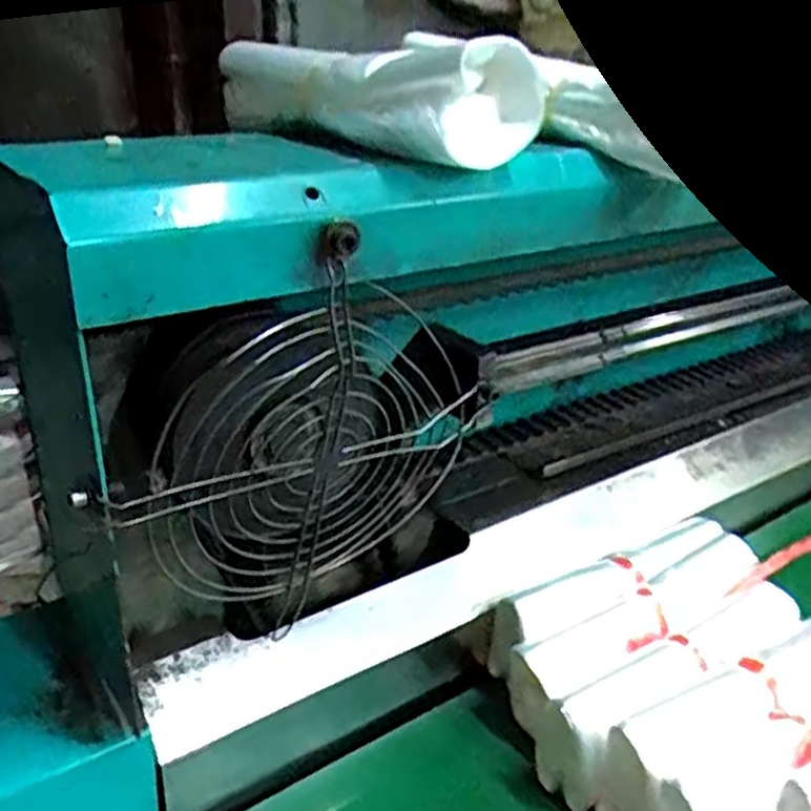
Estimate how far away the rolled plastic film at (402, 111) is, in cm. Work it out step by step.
Opposite edges: (224, 90), (547, 107)
True size ≈ 16.5 cm
Apparent size = sqrt((547 - 224)^2 + (107 - 90)^2) = 323 px
Focal length ≈ 800 px
Depth = focal length * true size / apparent size = 800 * 16.5 / 323 = 40.9 cm
